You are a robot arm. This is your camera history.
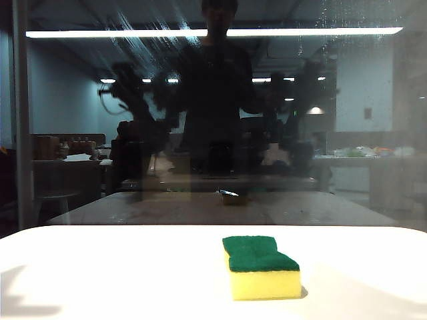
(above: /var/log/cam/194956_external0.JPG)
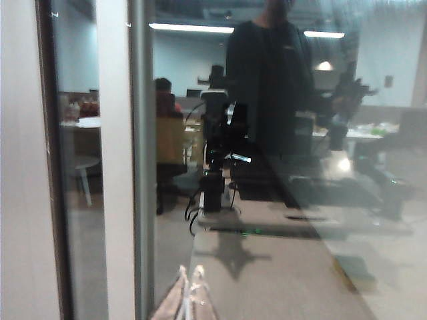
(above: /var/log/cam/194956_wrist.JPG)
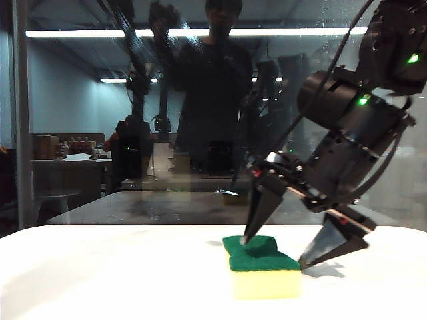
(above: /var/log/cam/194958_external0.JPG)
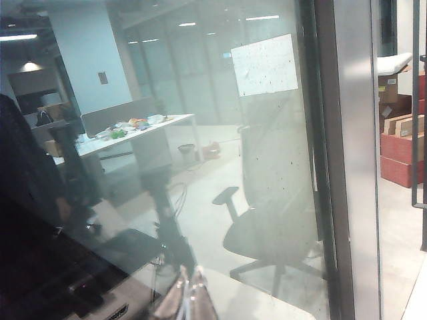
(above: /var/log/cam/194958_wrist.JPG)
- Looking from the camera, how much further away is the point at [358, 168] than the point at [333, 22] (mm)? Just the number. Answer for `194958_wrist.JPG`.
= 168
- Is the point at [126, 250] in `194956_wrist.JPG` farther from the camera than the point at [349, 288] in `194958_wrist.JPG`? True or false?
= false
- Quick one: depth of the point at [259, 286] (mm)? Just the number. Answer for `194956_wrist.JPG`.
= 694
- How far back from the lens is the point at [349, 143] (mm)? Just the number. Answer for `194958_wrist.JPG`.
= 752
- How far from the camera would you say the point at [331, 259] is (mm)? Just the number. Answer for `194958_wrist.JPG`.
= 879
